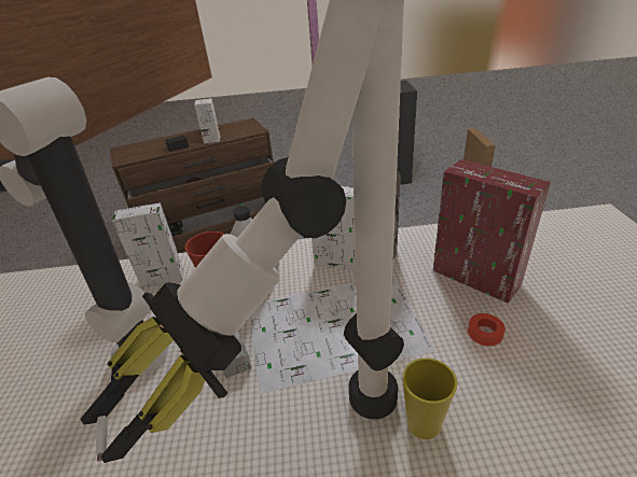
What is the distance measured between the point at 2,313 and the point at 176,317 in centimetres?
70.8

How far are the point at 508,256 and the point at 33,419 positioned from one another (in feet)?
2.662

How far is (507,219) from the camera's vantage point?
0.685 meters

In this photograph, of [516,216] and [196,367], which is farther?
[516,216]

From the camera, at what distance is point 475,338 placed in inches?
27.27

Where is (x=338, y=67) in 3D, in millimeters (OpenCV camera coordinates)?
(16, -130, 317)

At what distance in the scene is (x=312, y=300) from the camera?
81.1 centimetres

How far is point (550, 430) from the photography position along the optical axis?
0.562m

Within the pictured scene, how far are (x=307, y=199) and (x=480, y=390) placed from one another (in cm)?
45.9

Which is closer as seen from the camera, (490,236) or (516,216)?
(516,216)

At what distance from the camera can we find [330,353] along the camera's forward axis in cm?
70.1

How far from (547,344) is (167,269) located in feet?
2.395

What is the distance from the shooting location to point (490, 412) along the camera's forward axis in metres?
0.590

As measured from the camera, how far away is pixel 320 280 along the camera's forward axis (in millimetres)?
859

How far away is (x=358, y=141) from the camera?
378 mm

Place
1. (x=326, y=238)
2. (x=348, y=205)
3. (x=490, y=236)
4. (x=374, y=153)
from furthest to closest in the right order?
(x=326, y=238), (x=348, y=205), (x=490, y=236), (x=374, y=153)

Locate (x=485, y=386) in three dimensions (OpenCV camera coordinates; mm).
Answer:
(256, 226, 627)
